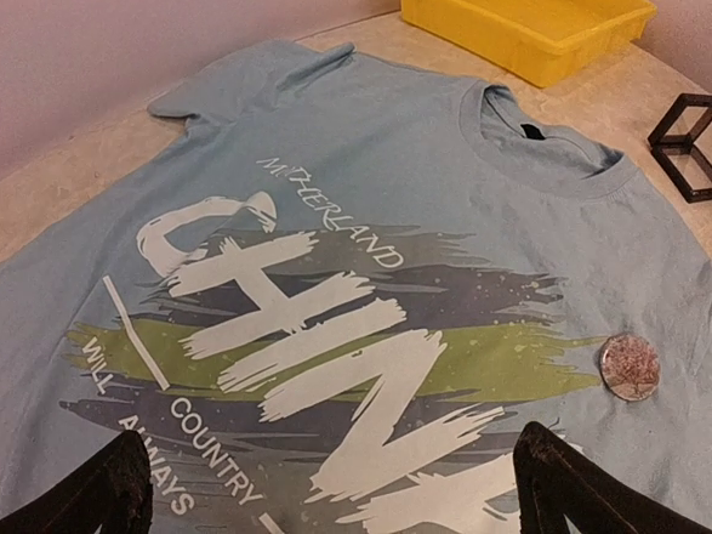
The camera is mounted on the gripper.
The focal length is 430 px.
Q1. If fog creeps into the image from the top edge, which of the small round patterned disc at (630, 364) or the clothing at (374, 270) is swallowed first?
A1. the clothing

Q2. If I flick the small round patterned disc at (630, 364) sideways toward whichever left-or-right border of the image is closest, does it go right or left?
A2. right

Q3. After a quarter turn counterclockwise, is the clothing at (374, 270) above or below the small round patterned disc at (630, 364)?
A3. below

